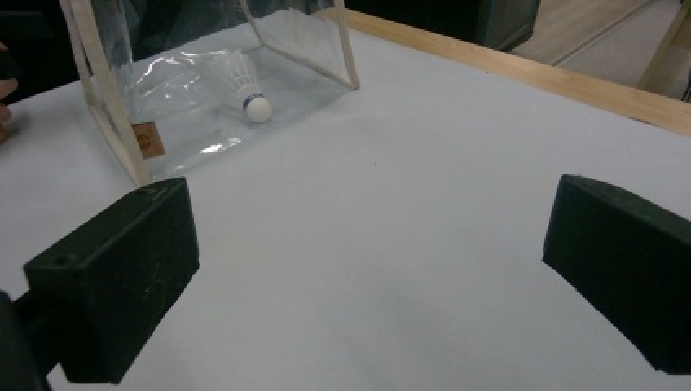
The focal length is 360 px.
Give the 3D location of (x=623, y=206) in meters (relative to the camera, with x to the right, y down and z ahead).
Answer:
(0.056, 0.002, 0.071)

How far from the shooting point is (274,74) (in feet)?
1.482

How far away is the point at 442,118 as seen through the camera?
35.2 cm

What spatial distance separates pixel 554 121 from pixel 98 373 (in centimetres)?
37.6

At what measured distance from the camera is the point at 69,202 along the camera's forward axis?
308mm

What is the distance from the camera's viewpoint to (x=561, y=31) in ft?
6.712

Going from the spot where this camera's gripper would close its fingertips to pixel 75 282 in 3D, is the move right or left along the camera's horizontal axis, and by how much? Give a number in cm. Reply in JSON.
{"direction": "left", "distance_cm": 5.0}

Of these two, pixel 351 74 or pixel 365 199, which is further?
pixel 351 74

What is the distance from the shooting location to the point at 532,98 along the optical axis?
0.362 metres

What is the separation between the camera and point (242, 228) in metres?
0.270

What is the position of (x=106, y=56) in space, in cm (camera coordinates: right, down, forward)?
(-17.2, -10.1, 25.4)

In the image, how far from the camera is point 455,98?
1.229 ft

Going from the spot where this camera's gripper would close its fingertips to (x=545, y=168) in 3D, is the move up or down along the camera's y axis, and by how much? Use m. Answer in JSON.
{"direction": "up", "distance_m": 0.028}

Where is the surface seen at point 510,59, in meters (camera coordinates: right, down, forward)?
(0.220, -0.180, 0.466)

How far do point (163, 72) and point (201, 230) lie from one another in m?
0.289

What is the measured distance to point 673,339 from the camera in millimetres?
62

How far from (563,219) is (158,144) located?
1.004 feet

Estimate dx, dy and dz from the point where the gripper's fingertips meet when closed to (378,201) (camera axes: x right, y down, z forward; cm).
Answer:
(1.8, -0.2, 16.7)

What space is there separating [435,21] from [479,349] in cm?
148.2

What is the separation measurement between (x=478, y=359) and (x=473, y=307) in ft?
0.101

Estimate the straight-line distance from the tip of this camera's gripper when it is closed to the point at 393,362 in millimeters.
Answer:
118

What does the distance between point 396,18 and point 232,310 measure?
1.502 metres

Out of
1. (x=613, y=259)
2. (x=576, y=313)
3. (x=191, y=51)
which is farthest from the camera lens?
(x=191, y=51)

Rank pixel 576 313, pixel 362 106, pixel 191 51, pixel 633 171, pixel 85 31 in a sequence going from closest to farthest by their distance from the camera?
pixel 576 313 < pixel 85 31 < pixel 633 171 < pixel 362 106 < pixel 191 51

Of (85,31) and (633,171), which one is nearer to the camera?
(85,31)

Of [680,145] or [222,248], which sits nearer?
[222,248]

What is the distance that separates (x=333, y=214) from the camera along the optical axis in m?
0.273
